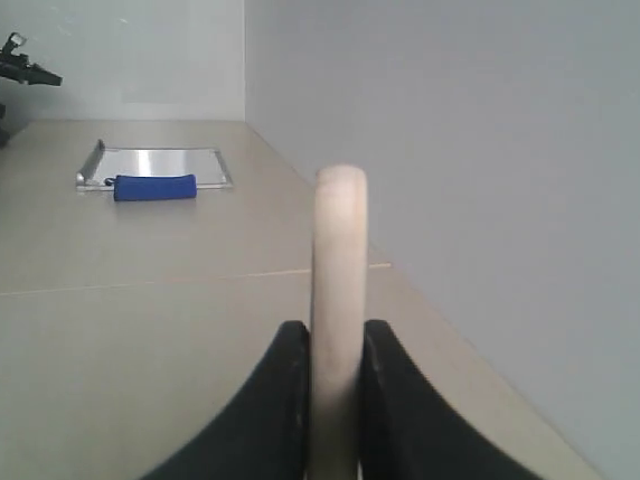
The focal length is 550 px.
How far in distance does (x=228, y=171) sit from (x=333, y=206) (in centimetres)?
122.7

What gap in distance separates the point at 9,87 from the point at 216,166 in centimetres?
93.7

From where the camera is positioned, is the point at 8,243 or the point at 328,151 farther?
the point at 328,151

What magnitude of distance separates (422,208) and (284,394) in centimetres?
63.8

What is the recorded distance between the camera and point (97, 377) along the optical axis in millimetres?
526

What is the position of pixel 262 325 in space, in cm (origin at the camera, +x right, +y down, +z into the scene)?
(-6.5, 9.5, 62.8)

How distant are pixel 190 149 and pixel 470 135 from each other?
106.2 centimetres

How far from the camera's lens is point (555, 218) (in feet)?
1.544

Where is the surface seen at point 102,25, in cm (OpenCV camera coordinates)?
(-71.5, -70.7, 180.7)

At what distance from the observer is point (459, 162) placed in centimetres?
61.5

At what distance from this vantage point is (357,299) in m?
0.100

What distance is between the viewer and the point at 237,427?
3.08 inches

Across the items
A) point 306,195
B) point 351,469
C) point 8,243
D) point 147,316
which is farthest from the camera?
point 306,195

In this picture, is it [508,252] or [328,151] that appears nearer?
[508,252]

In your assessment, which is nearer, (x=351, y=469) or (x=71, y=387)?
(x=351, y=469)

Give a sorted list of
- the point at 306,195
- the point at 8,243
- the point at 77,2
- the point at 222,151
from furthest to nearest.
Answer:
the point at 77,2
the point at 222,151
the point at 306,195
the point at 8,243

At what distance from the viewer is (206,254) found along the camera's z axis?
815 mm

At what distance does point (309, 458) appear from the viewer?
0.104 meters

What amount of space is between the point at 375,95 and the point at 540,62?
1.264ft

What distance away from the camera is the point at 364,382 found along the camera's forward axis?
0.104m

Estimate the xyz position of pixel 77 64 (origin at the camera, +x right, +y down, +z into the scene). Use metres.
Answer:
(-0.801, -0.582, 1.828)

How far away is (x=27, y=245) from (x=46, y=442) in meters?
0.454

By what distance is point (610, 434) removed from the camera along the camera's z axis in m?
0.427
